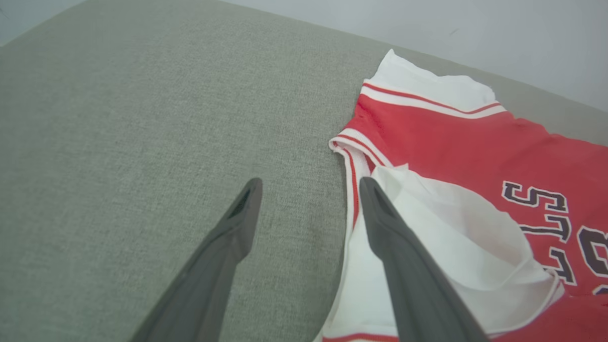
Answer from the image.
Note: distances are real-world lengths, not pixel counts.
Euclidean distance pixel column 330, row 112 to pixel column 545, row 288 ... 7.6 inches
camera-to-pixel column 350, row 232 distance ... 6.1 inches
distance from pixel column 350, row 232 to pixel column 517, row 243 ... 4.4 inches
direct distance pixel column 95, row 254–pixel column 263, row 49 ... 9.2 inches
